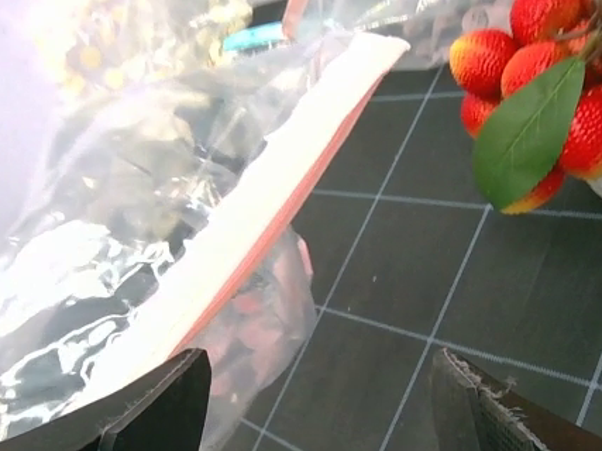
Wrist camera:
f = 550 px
### how far in front of the tool tip is the green leaf, along the approach
(A) 0.075m
(B) 0.141m
(B)

### lateral delta fingertips to the green leaf
(A) right 0.096m
(B) left 0.096m
(A)

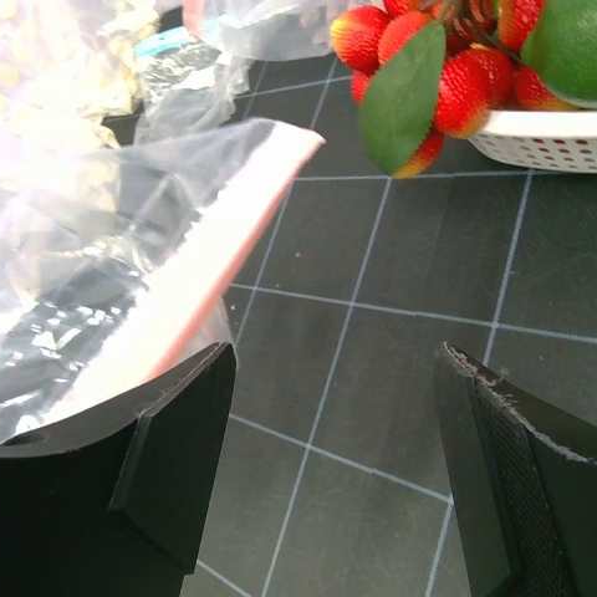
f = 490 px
### how far in front of the tool tip is the green leaf, along the approach
(A) 0.080m
(B) 0.146m
(B)

### lateral delta fingertips to the green leaf
(A) left 0.032m
(B) right 0.032m
(B)

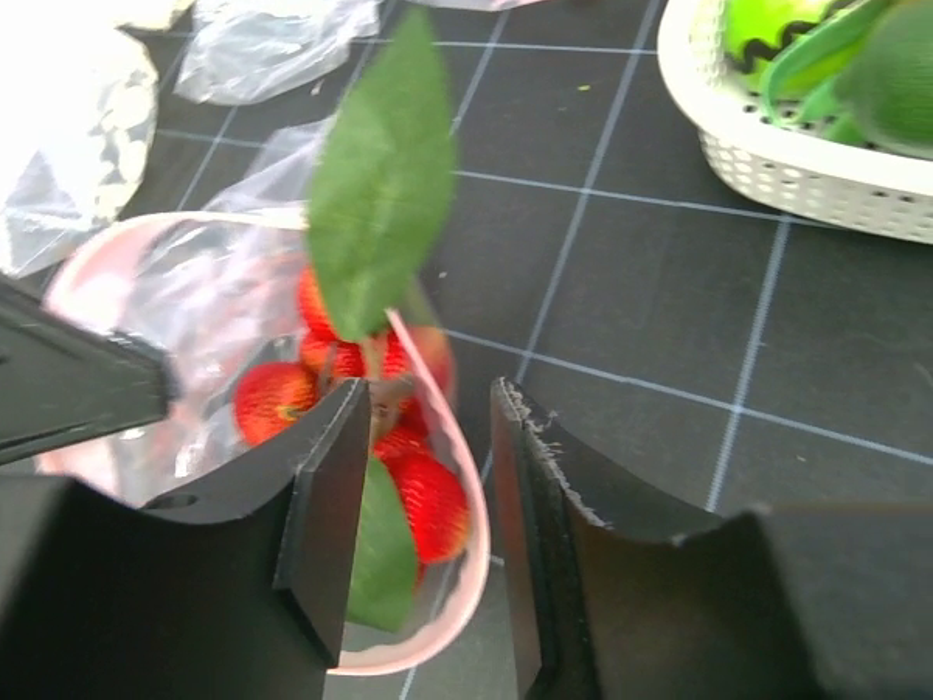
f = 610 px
### lateral delta fingertips to the strawberries at pixel (413, 492)
In m, please.
Left 0.005m.

